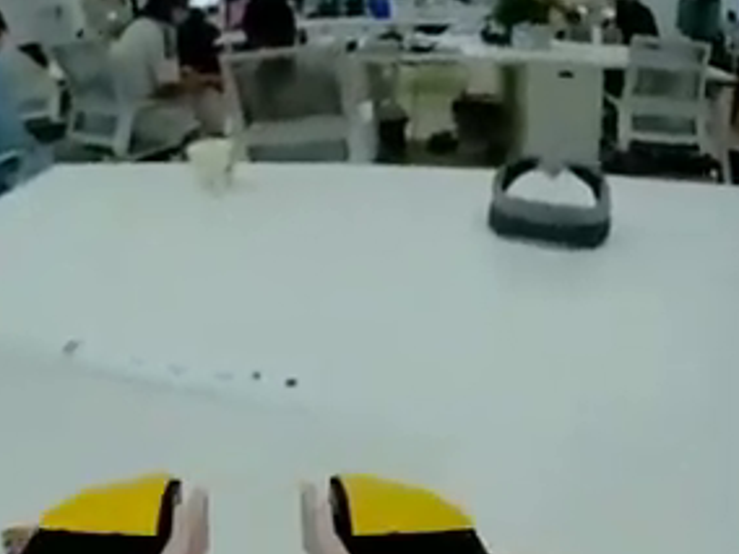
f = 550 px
Figure out whether the dark headset seen at <552, 217> or the cup seen at <209, 165> is nearer the camera.
a: the dark headset
b: the cup
a: the dark headset

Give me the depth of the spot at <308, 412>.
a: 12.0 centimetres
b: 82.7 centimetres
c: 22.9 centimetres
d: 43.5 centimetres
d: 43.5 centimetres

how far away is the spot at <45, 227> from the cup seen at <209, 165>
a: 28.9 centimetres
b: 14.9 centimetres
a: 28.9 centimetres

For this photo, is the spot at <35, 547> or the spot at <45, 227> closer to the camera?
a: the spot at <35, 547>
b: the spot at <45, 227>
a: the spot at <35, 547>

How far from the camera would you say the spot at <495, 6> is?
a: 171.1 centimetres
b: 282.4 centimetres
c: 466.1 centimetres
b: 282.4 centimetres

